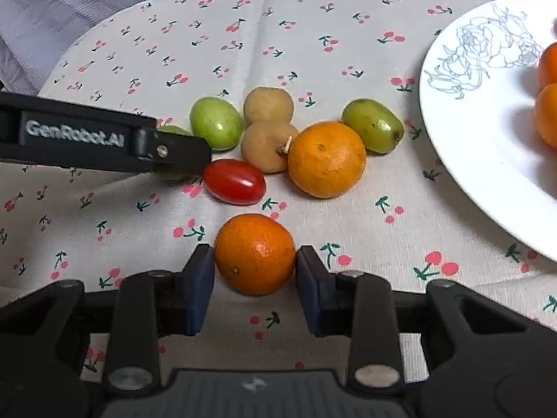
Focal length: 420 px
I'd like to know the width of the red cherry tomato located at [231, 180]. Measure in millimetres.
Answer: 20
Compare the depth of the orange located at [253, 249] and the red cherry tomato located at [231, 180]; which is closer to the camera?
Answer: orange
What's the depth to the white plate, in millimetres?
Answer: 199
Measure the red cherry tomato located at [231, 180] for me, longest side. Measure in millimetres.
Answer: 32
